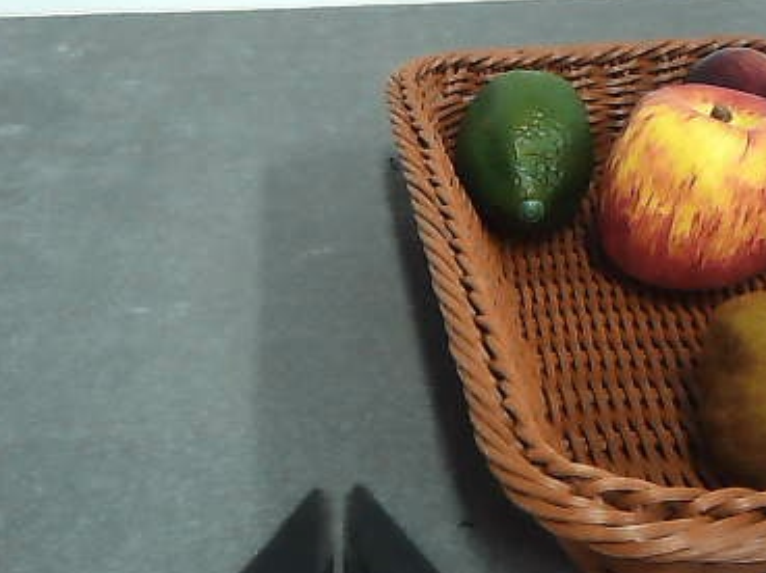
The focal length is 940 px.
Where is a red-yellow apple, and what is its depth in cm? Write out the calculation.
Position in the image: (708, 165)
Edges: (684, 286), (723, 89)
Span in the image = sqrt((723 - 684)^2 + (286 - 89)^2) = 201 px
Real span ≈ 7.2 cm
Distance from the camera = focal length * real span / span in the image = 940 * 7.2 / 201 = 33.7 cm
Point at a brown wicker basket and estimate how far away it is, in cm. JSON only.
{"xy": [576, 356], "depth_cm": 32.4}
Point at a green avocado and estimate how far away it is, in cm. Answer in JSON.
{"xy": [524, 154], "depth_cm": 36.0}
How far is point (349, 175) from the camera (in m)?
0.461
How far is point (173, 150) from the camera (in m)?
0.488
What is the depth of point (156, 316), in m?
0.364
